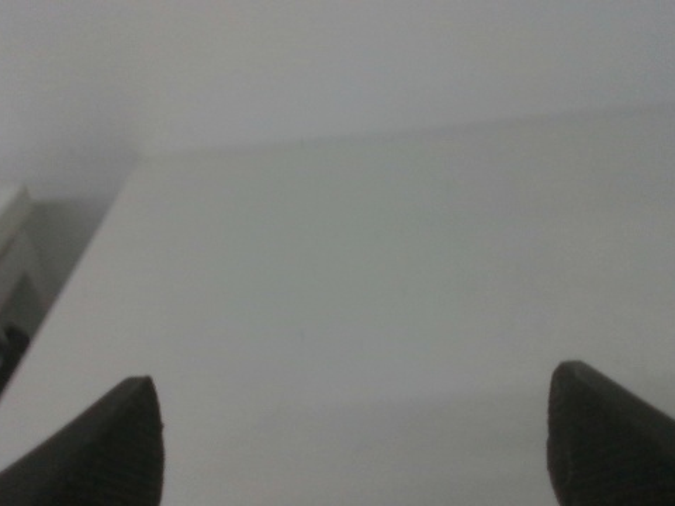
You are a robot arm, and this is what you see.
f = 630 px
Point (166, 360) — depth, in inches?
14.6 in
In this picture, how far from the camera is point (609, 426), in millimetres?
94 mm
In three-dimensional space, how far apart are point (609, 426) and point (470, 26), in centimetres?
55.2 cm
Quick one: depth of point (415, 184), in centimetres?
54.0 cm
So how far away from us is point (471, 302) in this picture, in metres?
0.387 m
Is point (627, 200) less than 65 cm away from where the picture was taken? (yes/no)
yes
